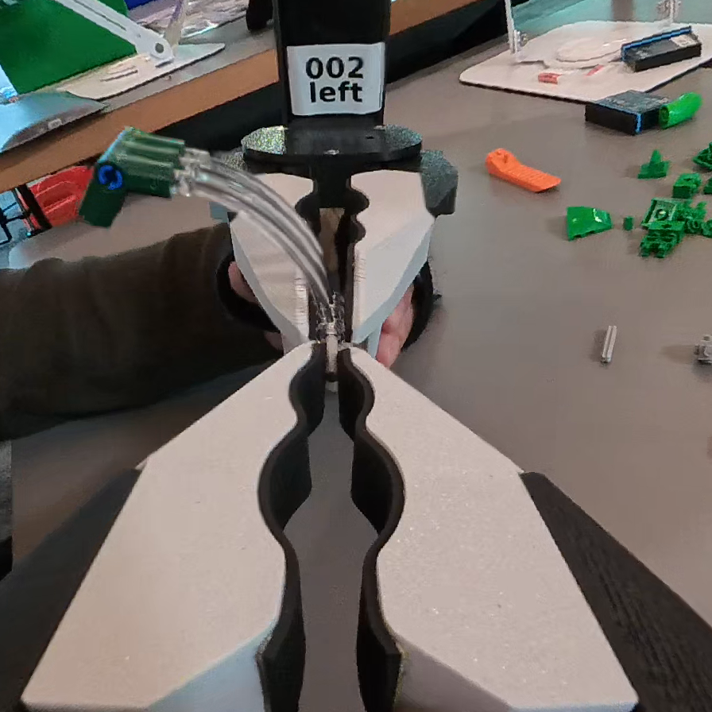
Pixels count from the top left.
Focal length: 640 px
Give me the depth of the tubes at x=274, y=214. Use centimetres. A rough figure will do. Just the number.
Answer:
15
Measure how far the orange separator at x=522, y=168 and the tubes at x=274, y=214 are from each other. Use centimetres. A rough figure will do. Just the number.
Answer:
36
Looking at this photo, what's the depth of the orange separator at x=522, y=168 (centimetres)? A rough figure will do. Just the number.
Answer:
47
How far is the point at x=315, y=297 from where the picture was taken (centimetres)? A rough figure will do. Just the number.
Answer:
17
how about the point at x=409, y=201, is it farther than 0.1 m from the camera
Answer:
Yes
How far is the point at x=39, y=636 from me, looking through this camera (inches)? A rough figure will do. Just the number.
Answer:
3
